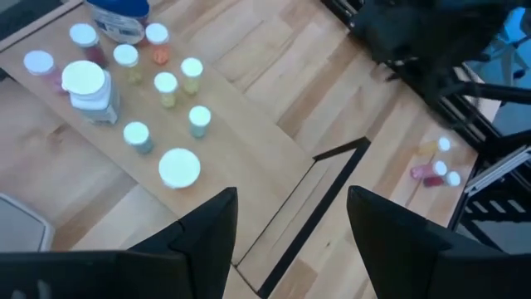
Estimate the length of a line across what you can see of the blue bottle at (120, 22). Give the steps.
Real size ≈ 6.5 cm
Opposite edges: (94, 22), (146, 22)
Size in the image = 146 − 94 = 52 px
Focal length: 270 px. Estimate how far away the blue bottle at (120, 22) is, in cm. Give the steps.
Distance = focal length × real size / size in the image = 270 × 6.5 / 52 = 33.8 cm
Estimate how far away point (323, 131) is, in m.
0.502
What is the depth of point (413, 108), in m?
0.584
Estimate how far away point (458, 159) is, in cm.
59.1
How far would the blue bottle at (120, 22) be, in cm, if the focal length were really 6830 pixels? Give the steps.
Distance = focal length × real size / size in the image = 6830 × 6.5 / 52 = 853.8 cm
